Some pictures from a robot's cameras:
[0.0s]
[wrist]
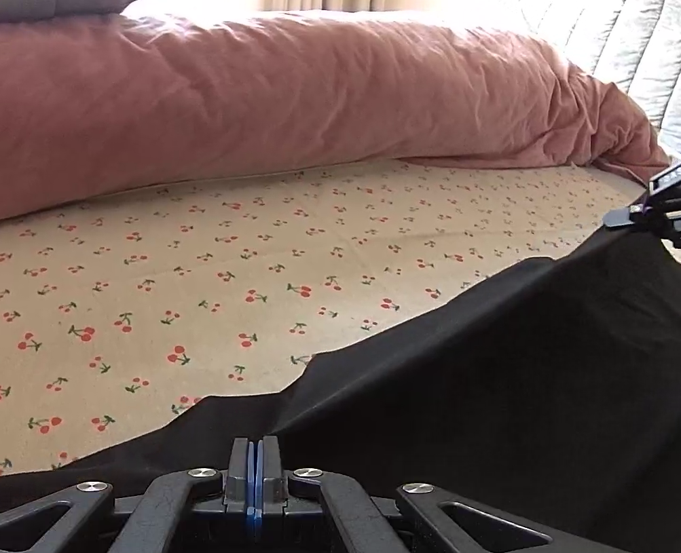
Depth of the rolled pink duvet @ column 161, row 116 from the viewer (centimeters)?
42.0

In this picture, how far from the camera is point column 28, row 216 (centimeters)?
39.7

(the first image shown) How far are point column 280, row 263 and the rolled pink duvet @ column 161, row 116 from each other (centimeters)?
17.8

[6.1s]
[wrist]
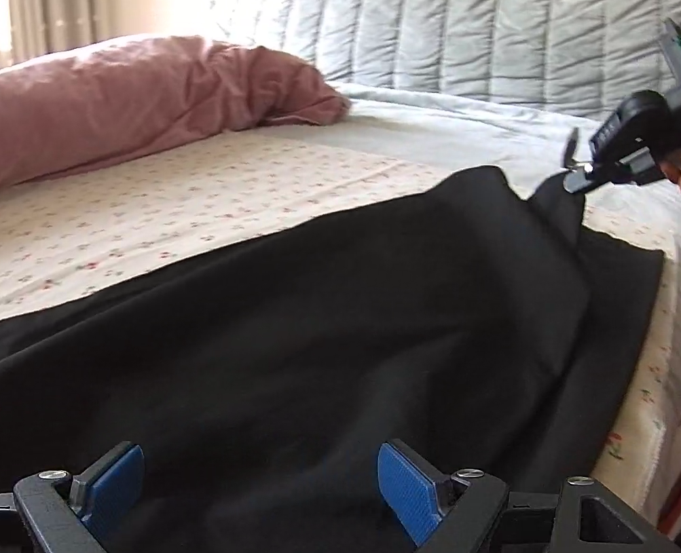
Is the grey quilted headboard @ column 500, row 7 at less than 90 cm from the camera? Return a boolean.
False

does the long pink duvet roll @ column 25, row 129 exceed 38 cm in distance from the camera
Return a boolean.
True

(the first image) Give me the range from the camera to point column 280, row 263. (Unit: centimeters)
38.8

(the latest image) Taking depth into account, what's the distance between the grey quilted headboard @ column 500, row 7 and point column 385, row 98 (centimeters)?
39.9

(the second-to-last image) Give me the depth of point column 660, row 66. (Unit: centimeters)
112.9

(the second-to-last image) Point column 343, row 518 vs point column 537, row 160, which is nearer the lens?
point column 343, row 518

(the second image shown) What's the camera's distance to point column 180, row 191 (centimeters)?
58.5

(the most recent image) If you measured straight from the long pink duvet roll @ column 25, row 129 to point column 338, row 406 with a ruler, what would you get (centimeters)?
63.8

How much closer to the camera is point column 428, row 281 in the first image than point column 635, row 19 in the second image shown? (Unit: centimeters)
48.5

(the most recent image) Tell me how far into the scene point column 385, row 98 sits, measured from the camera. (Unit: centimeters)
129.2

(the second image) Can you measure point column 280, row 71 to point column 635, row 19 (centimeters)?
81.4

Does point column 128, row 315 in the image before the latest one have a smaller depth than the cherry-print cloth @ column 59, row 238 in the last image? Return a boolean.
True

